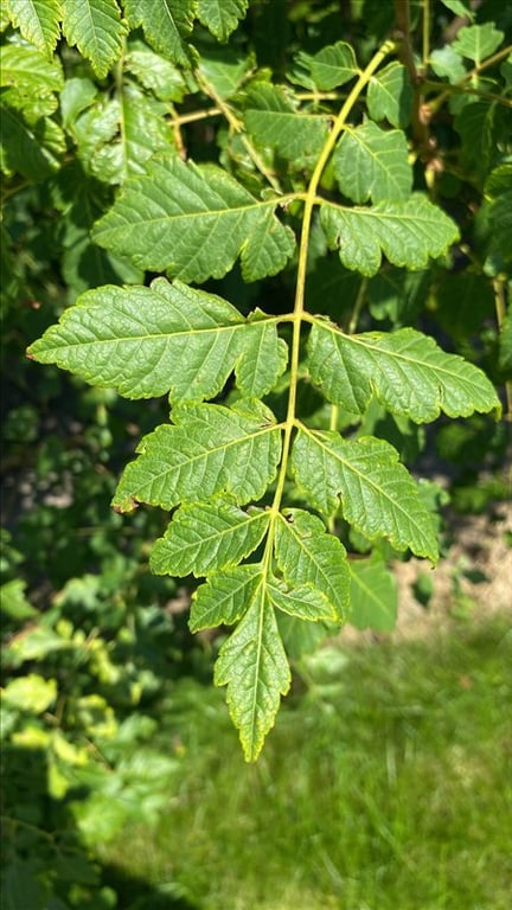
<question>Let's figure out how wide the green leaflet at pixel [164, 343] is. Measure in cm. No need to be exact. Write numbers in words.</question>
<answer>Three centimetres.</answer>
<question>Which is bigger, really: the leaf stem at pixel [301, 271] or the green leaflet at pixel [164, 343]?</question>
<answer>The leaf stem.</answer>
